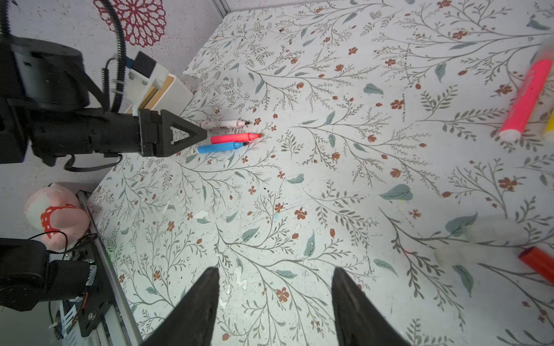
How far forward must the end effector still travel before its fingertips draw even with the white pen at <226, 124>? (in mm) Roughly 333 mm.
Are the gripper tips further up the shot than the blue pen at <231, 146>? No.
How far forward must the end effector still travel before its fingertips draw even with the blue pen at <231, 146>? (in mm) Roughly 286 mm.
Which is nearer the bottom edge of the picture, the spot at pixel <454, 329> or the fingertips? The spot at pixel <454, 329>.
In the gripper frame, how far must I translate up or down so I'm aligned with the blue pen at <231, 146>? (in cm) 4.3 cm down.
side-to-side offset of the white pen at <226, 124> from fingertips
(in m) 0.097 m to the left.
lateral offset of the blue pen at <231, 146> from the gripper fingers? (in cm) 7.8 cm to the left.
